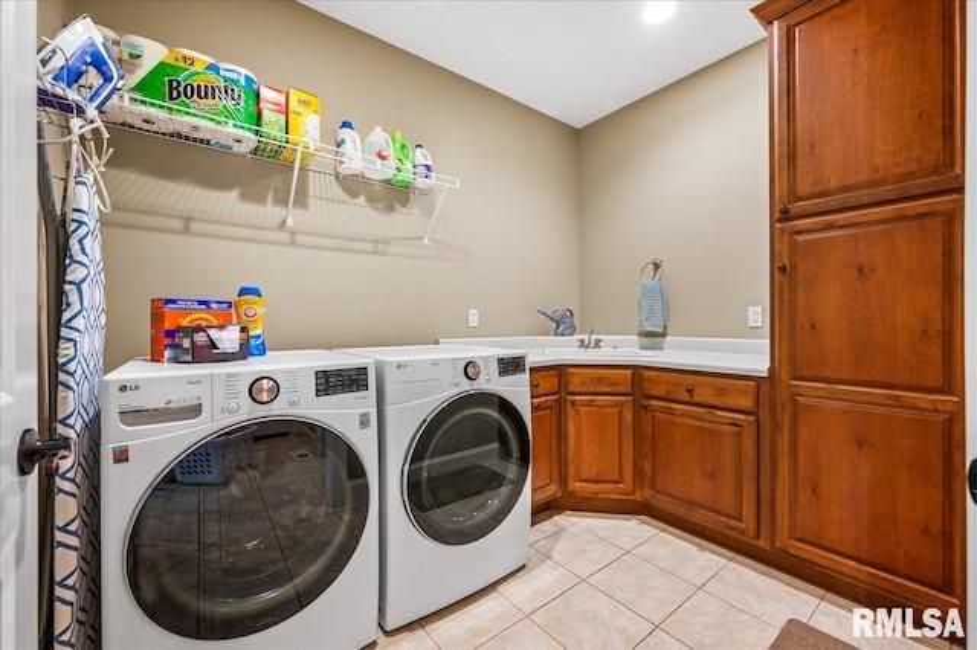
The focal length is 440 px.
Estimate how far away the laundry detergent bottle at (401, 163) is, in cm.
224.2
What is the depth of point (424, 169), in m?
2.289
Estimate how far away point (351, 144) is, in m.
2.035
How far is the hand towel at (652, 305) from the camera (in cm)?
272.5
